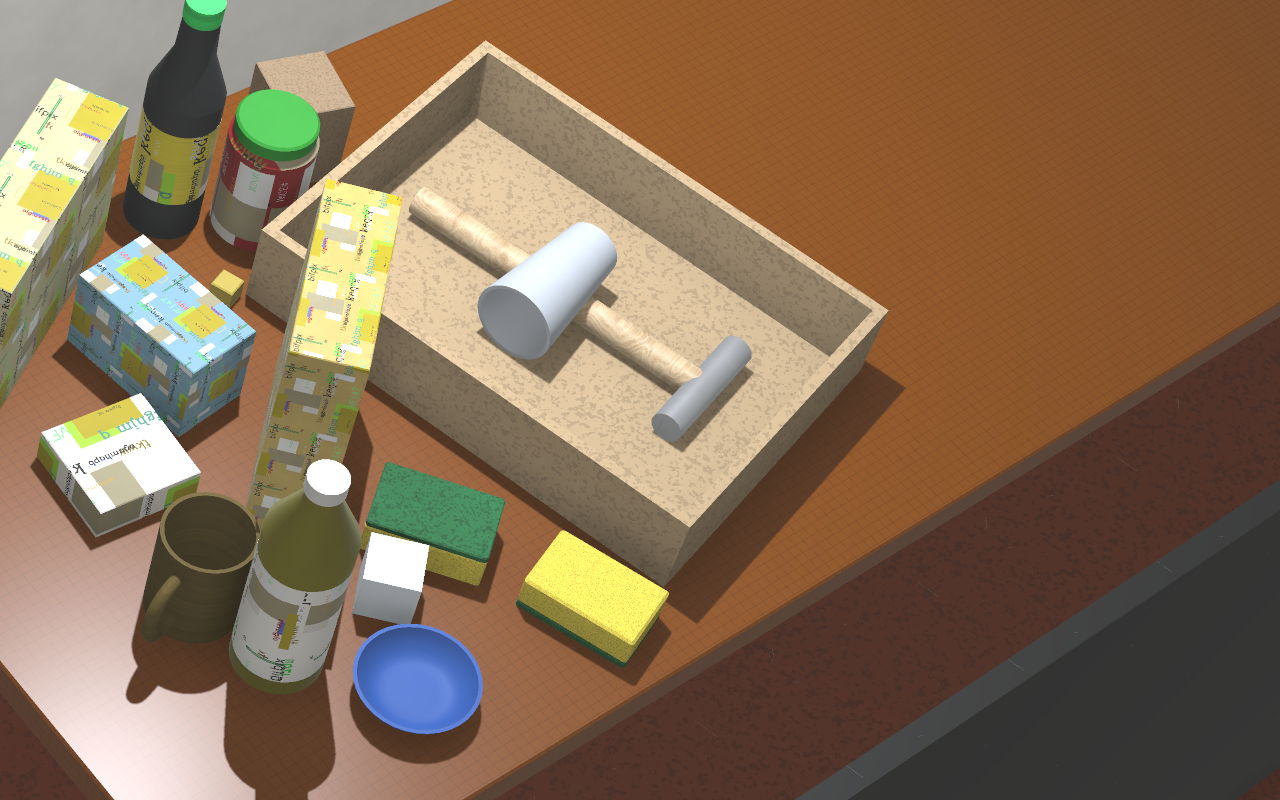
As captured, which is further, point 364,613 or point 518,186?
point 518,186

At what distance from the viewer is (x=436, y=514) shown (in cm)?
242.8

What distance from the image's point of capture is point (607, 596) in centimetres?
242.4

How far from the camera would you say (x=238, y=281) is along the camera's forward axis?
2.54 meters

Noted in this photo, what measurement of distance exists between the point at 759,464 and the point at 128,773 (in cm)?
55.3

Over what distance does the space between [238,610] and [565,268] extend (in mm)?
420

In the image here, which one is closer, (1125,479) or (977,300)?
(977,300)

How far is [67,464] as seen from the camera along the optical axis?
237.9cm

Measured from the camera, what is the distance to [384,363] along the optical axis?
2.52 m

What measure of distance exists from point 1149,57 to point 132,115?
931 millimetres

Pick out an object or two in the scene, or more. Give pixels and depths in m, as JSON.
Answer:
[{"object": "box", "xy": [118, 464], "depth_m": 2.390}]

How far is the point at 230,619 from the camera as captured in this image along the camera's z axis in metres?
2.34

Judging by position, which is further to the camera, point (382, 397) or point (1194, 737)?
point (1194, 737)

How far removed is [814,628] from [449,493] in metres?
0.91

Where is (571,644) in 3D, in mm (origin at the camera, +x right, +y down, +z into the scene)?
(-50, 179, 2429)

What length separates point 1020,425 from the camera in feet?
8.80

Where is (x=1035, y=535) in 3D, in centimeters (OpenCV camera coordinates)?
(41.0, 14.0, 343.2)

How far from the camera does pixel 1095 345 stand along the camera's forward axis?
2764 mm
